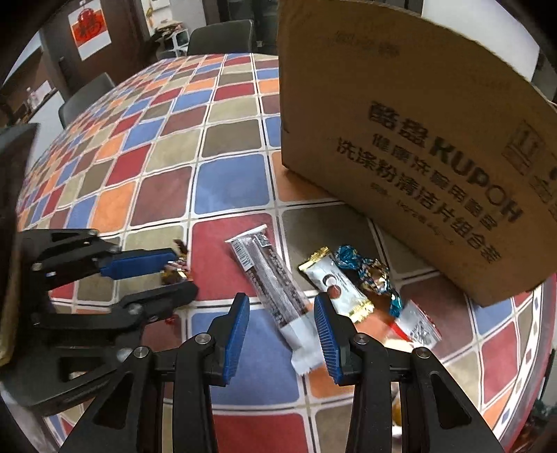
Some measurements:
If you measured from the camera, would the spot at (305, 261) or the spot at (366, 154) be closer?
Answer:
spot at (366, 154)
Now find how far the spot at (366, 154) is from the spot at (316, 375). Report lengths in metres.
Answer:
0.142
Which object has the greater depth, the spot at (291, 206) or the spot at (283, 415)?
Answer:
spot at (291, 206)
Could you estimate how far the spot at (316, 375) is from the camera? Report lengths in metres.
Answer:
0.117
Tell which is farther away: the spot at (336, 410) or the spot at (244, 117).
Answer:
spot at (244, 117)
